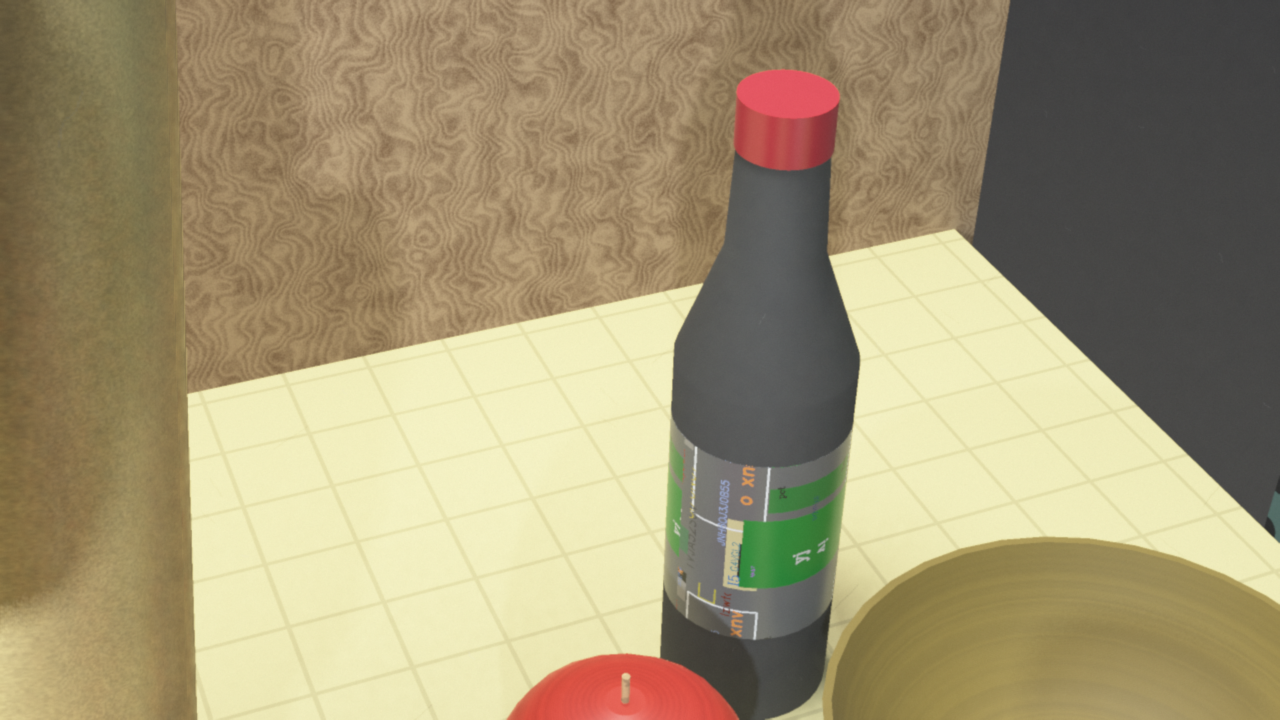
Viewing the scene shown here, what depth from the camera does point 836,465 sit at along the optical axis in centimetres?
59.5

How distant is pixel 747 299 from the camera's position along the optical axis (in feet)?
1.84

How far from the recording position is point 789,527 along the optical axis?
0.60 metres

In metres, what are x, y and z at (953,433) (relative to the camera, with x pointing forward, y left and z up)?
(0.785, -0.133, -0.031)

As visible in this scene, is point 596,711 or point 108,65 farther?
point 596,711

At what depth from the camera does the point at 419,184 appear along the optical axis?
2.560 ft

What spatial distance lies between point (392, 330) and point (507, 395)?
62 millimetres

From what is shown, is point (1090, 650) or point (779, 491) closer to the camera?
point (779, 491)

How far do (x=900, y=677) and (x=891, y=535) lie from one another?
0.352 feet

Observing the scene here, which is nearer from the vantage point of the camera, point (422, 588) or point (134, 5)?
point (134, 5)

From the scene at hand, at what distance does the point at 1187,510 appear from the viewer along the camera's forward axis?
748 mm

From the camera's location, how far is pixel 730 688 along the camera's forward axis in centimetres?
64.0

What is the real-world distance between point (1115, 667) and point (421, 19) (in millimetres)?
363

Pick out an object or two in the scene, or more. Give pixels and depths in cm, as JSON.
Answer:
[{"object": "bottle", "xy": [762, 417], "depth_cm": 57.0}]

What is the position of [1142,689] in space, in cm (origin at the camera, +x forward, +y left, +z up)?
(64.8, -17.6, -11.6)

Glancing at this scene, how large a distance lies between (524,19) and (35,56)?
0.47 metres

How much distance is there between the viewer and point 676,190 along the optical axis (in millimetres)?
836

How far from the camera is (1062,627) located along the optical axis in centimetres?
65.6
